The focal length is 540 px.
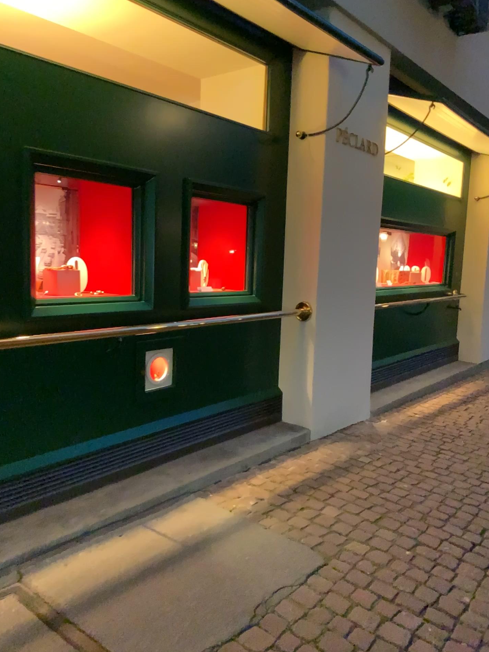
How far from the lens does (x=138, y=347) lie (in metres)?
3.14

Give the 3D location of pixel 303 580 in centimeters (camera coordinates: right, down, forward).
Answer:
(25, 108, 229)

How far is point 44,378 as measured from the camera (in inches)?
104

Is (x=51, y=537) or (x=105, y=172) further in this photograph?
(x=105, y=172)

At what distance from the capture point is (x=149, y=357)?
126 inches

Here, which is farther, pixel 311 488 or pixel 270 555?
pixel 311 488

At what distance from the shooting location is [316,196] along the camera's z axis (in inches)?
154

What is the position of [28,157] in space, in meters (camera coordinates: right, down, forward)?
(-0.99, -0.77, 2.46)

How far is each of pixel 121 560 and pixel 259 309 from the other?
6.91 ft

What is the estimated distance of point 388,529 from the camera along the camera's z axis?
2.80 m

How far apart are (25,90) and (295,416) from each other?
2878 millimetres

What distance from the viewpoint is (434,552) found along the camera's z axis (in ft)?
8.60

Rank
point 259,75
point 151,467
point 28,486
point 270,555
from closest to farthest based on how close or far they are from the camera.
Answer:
point 270,555 → point 28,486 → point 151,467 → point 259,75

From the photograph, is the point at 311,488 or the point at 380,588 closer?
the point at 380,588

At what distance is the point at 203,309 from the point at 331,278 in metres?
1.16

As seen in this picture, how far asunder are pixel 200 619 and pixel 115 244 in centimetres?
211

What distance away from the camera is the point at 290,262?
13.6 feet

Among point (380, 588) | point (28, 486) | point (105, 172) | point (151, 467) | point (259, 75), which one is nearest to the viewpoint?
point (380, 588)

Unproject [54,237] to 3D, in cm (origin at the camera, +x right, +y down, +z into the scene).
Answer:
(-113, -53, 320)

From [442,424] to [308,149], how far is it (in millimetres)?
2617

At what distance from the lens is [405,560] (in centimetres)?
253

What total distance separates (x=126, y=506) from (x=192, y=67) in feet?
9.86

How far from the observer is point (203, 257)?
13.4 ft
